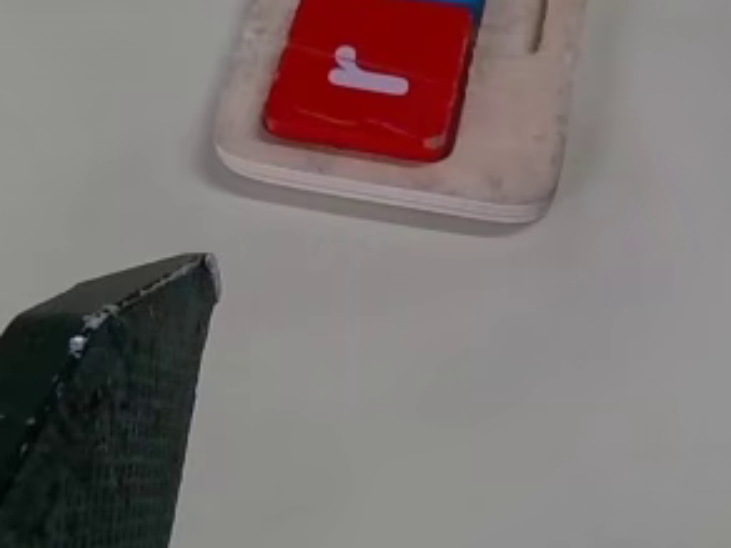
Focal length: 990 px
(1) Depth to point (424, 274), please. (Unit: cm) Roughly is fine. Answer in a sentence.
Solution: The camera is separated from point (424, 274) by 16 centimetres.
(2) Let me know the depth of point (286, 131). (Unit: cm) Roughly is fine. Answer in a sentence.
Solution: The camera sees point (286, 131) at a depth of 16 centimetres.
(3) What depth does the camera see point (469, 103) at, in cm? Roughly is fine. Answer in a sentence.
Solution: From the viewpoint of this photo, point (469, 103) is 17 centimetres away.
